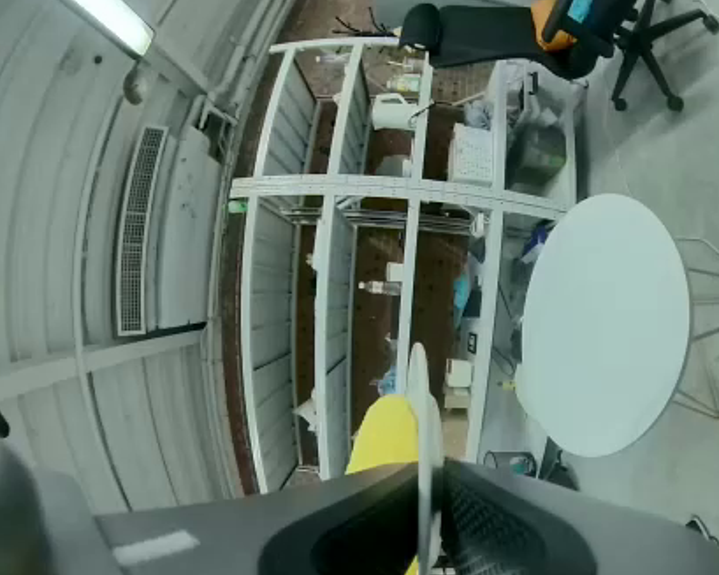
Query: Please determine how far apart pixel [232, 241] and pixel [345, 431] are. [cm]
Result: Around 167.2 centimetres.
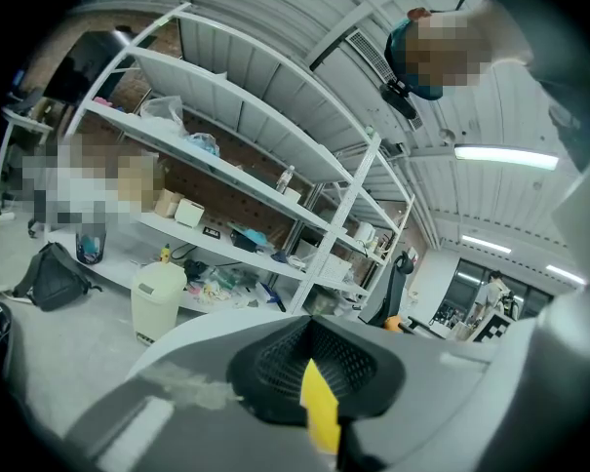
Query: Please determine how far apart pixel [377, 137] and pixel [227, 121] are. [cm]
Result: Around 126.7 centimetres.
